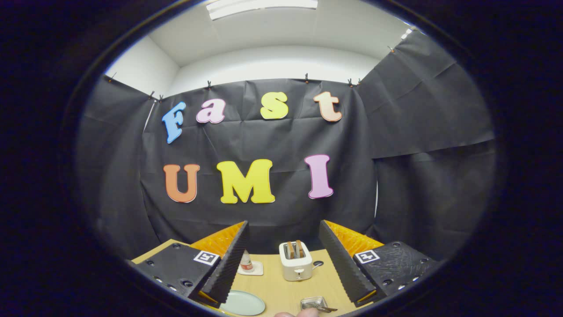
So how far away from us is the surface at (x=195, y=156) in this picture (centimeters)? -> 82.1
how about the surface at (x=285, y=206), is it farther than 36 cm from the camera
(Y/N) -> Y
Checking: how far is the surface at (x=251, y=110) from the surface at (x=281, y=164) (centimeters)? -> 48.3
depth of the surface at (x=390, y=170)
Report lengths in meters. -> 0.698
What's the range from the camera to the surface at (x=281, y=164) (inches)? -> 34.1
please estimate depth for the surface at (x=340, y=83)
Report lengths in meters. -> 1.027
